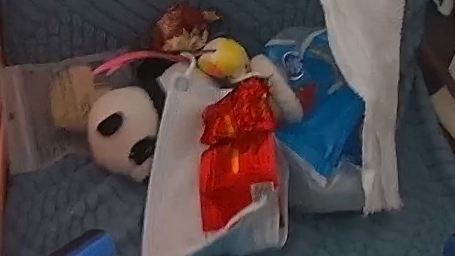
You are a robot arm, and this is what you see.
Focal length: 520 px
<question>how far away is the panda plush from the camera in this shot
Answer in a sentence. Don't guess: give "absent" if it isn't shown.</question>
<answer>Relative to the camera, the panda plush sits at a depth of 0.332 m.</answer>
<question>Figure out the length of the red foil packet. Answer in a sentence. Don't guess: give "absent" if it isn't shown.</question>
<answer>Based on the photo, the length of the red foil packet is estimated at 0.087 m.</answer>
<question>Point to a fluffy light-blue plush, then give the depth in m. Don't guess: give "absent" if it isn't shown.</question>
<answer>absent</answer>
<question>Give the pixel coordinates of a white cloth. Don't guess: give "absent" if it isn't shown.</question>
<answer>column 365, row 70</answer>
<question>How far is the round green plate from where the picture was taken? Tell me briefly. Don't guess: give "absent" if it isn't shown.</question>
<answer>absent</answer>
